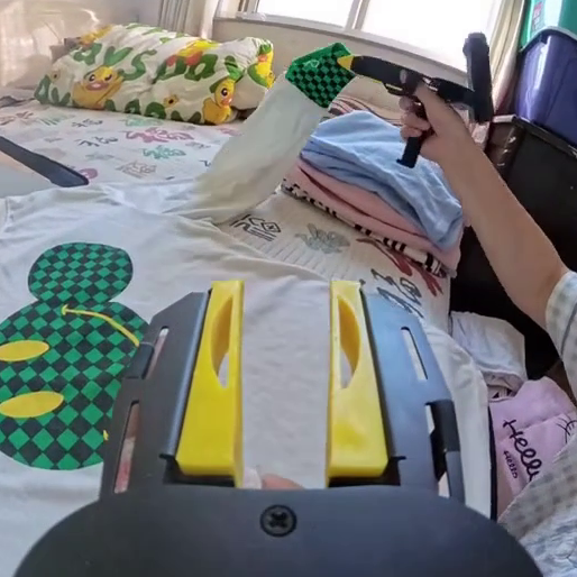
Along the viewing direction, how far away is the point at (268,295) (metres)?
0.425 m.
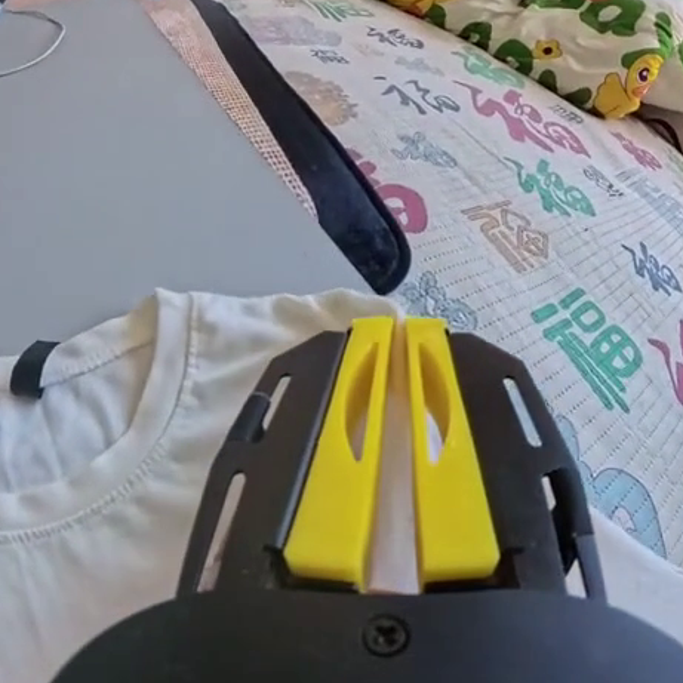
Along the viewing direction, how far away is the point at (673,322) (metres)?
0.409 m.
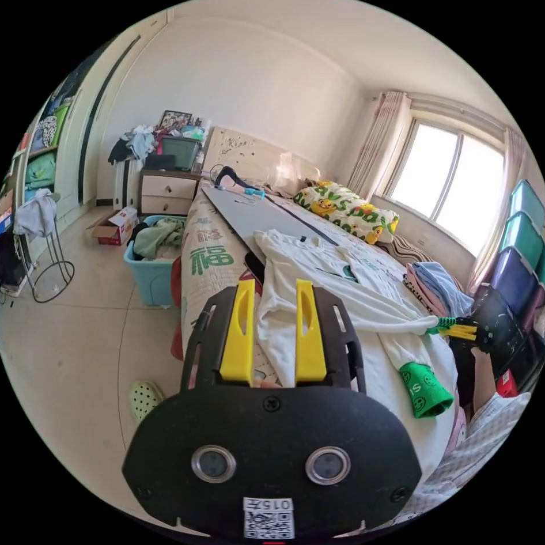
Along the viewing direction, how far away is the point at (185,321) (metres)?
0.267 m.
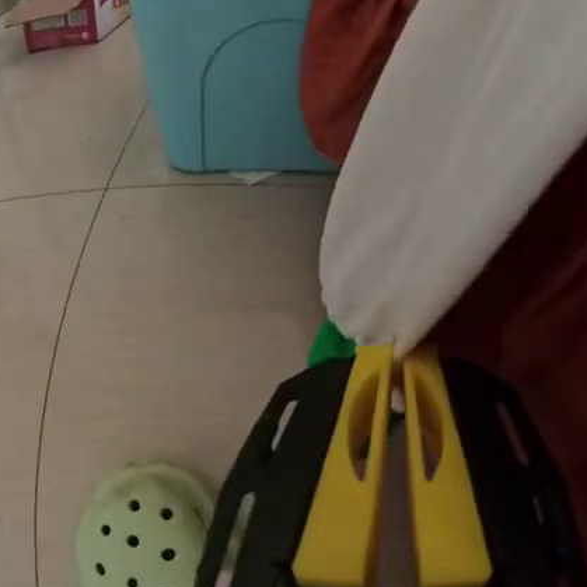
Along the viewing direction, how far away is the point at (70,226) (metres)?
0.545 m.
